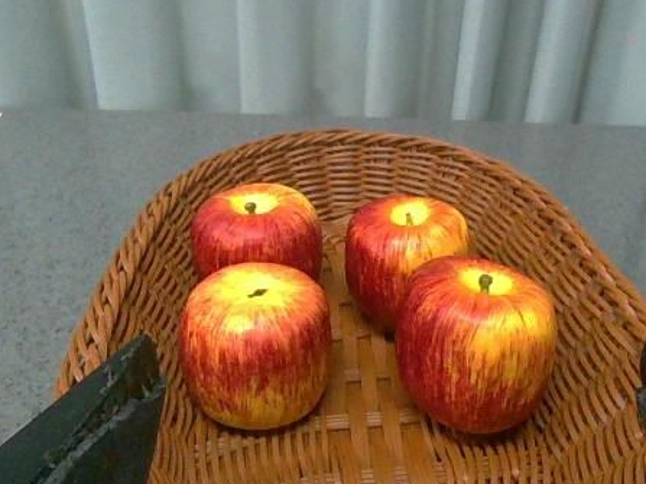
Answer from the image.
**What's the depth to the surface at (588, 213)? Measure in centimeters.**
Approximately 45.9 centimeters.

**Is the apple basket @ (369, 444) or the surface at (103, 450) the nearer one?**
The surface at (103, 450).

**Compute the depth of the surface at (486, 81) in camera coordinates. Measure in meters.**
Approximately 0.634 meters.

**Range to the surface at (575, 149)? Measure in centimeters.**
Approximately 57.4 centimeters.

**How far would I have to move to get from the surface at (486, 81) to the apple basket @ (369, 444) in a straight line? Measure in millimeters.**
Approximately 492 millimeters.

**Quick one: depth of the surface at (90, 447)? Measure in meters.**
Approximately 0.075 meters.

